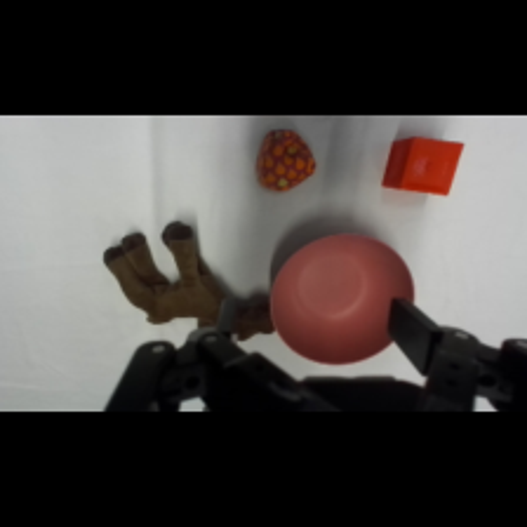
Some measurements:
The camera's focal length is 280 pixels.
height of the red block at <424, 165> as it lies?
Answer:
Its top is 5.3 cm up.
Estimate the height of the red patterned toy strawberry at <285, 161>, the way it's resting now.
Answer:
It stands 5.8 cm high.
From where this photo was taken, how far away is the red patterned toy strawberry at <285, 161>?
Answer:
Estimated at 31.0 cm.
